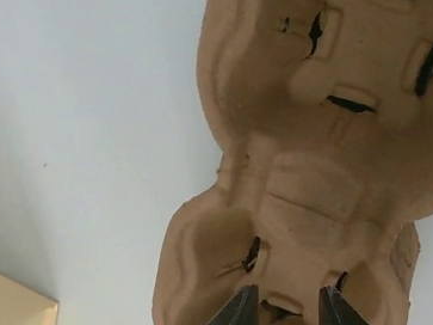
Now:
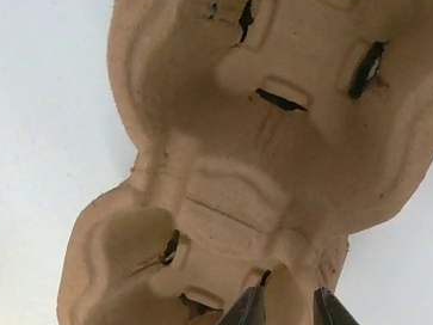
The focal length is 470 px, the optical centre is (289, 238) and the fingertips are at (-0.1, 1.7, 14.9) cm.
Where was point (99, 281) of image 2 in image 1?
[189, 281]
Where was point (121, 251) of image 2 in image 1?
[208, 252]
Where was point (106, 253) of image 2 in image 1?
[195, 253]
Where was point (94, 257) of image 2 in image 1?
[185, 256]
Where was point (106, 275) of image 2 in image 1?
[195, 275]
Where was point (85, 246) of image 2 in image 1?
[177, 246]
